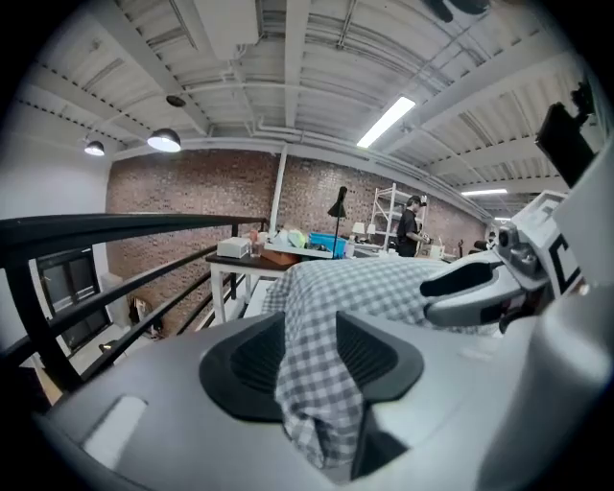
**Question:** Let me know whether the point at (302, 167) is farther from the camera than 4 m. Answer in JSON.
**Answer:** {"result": false}

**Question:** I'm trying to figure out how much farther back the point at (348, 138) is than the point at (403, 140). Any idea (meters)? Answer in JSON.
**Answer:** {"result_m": 0.81}

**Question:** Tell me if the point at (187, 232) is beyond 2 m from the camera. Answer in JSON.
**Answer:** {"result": true}

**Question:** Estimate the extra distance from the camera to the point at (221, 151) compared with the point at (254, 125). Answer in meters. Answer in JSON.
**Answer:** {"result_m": 0.38}

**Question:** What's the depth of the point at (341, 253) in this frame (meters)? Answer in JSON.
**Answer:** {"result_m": 1.17}

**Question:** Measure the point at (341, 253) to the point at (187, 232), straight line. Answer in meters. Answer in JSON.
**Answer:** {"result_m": 3.33}

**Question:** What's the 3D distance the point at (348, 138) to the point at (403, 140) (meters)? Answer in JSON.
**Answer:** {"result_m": 1.21}

